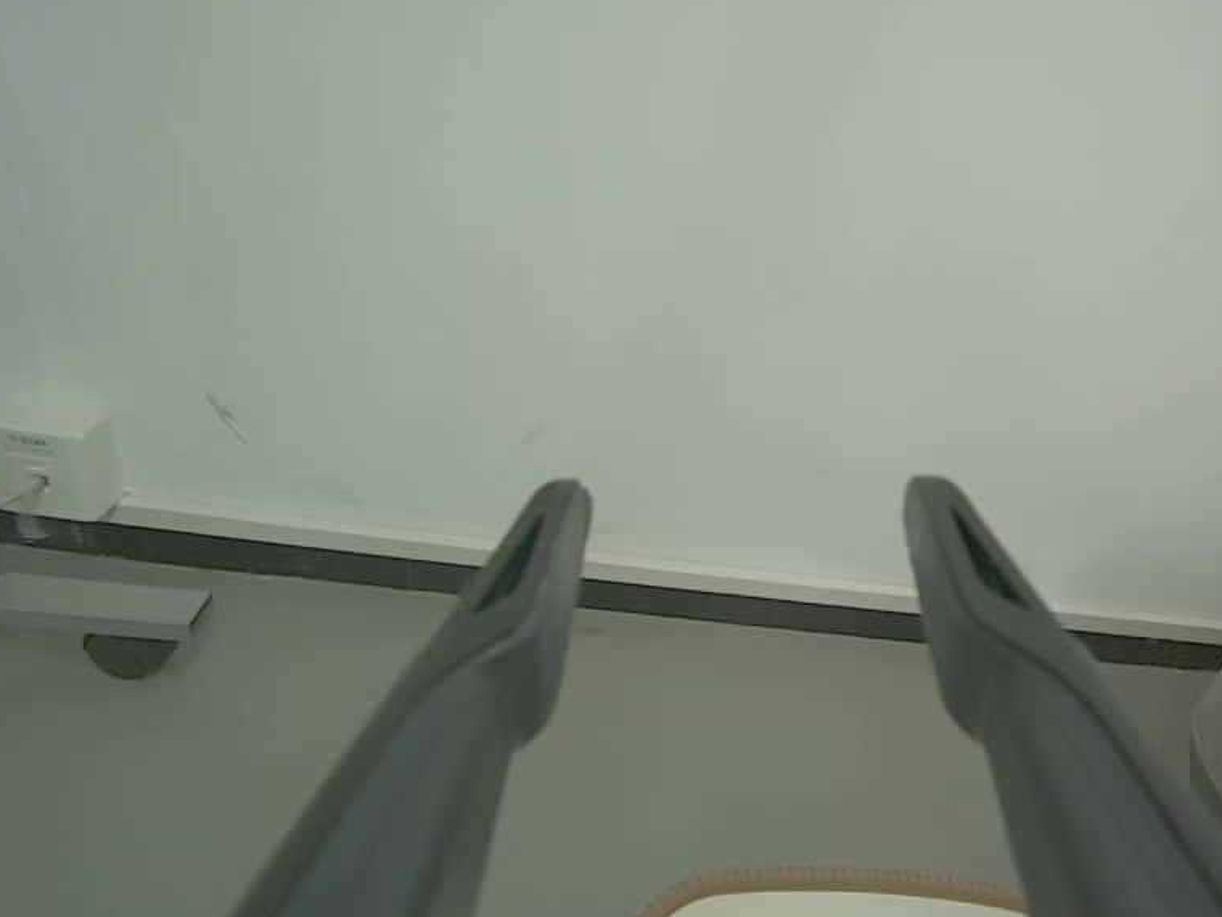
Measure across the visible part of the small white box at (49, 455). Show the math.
True size ≈ 10.3 cm
Edges: (40, 402), (61, 517)
Apparent size = √((61 − 40)² + (517 − 402)²) = 117 px
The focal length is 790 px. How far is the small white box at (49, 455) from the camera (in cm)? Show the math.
Distance = focal length × true size / apparent size = 790 × 10.3 / 117 = 69.5 cm
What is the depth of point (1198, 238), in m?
0.652
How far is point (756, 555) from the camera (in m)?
0.798
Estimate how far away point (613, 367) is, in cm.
68.8
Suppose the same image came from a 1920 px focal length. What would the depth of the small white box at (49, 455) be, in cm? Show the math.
Distance = focal length × true size / apparent size = 1920 × 10.3 / 117 = 169.0 cm
